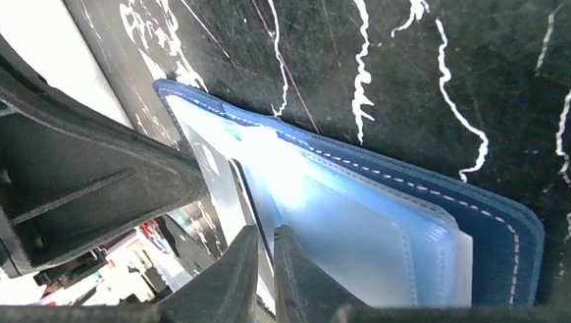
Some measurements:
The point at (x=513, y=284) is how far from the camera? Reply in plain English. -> Depth: 8.3 centimeters.
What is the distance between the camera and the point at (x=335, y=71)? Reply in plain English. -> It's roughly 9.5 centimeters from the lens.
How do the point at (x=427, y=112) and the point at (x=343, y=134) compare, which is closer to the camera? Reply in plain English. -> Closer: the point at (x=427, y=112)
